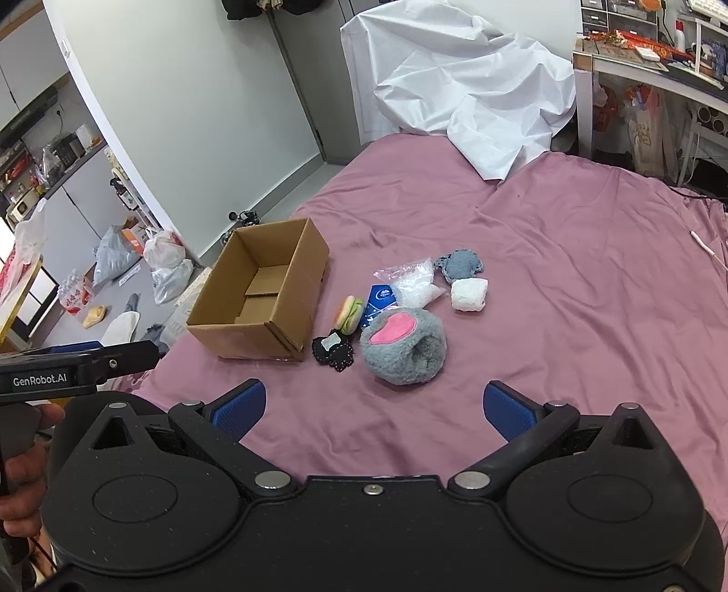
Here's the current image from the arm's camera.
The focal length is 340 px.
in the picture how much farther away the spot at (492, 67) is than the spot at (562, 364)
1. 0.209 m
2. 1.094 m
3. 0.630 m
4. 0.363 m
4.
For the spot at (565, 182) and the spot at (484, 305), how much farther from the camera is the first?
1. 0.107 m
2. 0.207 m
1.
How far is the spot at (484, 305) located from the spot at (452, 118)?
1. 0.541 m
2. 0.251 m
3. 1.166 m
1.
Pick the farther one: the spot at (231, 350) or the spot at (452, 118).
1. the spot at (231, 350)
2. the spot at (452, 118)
2.
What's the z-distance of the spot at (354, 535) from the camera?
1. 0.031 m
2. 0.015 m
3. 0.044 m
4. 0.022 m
3.
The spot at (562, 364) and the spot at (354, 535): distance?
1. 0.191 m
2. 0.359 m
2.
